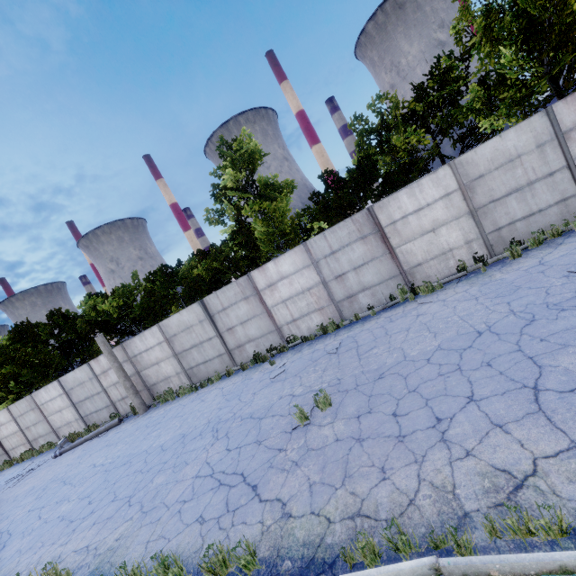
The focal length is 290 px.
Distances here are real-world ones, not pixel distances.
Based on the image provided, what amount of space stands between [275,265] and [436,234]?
633cm

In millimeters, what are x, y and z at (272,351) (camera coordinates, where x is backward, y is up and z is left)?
(-13016, -2868, 712)

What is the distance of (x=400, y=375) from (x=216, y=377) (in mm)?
9476

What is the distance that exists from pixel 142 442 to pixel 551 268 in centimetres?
1412

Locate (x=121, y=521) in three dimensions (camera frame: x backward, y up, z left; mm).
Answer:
(-6457, -5236, 3743)

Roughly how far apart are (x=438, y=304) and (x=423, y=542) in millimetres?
6952

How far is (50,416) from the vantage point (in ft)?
61.4

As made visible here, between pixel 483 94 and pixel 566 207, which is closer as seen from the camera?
pixel 566 207

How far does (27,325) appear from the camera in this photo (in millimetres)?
22406

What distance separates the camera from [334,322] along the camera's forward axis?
38.2 ft

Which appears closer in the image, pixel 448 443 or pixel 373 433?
pixel 448 443

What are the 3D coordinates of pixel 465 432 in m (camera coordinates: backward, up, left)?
(-4.11, -2.06, -2.53)

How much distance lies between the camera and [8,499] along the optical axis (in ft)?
41.4

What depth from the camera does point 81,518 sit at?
753 centimetres

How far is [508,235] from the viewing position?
9.90 meters

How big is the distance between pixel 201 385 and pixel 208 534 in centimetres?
928

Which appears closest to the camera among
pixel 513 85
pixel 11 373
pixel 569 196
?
pixel 569 196

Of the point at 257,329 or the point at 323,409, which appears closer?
the point at 323,409

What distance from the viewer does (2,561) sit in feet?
24.8

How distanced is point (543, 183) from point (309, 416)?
1037cm

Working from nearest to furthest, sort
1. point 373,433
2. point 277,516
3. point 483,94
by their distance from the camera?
1. point 277,516
2. point 373,433
3. point 483,94

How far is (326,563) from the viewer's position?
3387mm

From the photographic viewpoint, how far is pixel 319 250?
1173cm
